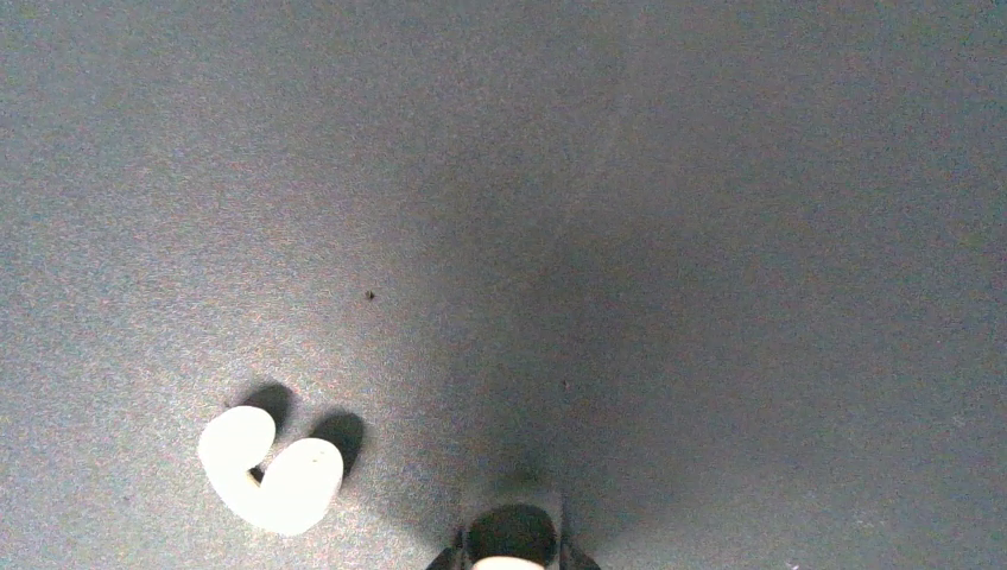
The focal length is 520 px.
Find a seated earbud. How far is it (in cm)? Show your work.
Position in the image: (284, 504)
Edges: (200, 439), (330, 502)
Apparent size = sqrt((330 - 200)**2 + (502 - 439)**2) = 144 px
Real size ~ 2.8 cm
Depth = focal length * real size / apparent size = 520 * 2.8 / 144 = 10.1 cm
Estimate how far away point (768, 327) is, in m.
0.104
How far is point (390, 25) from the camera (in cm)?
9.6
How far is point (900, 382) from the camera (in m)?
0.106
